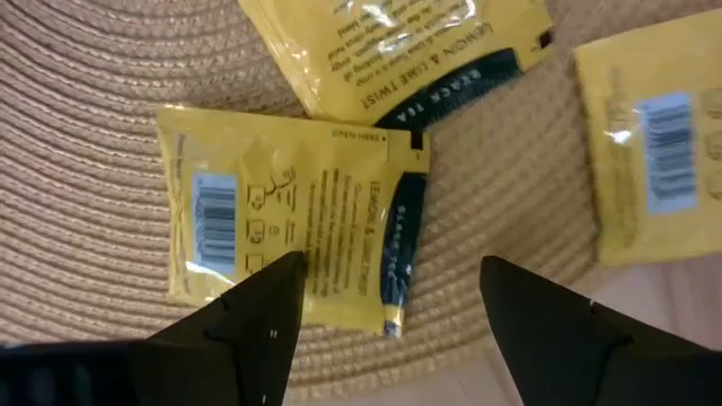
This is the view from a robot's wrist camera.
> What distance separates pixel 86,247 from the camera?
0.115m
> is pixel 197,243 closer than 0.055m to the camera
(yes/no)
no
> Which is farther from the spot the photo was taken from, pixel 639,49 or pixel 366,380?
pixel 366,380
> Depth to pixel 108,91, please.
0.103m
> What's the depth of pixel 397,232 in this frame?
0.102m
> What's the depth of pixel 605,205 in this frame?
0.101m
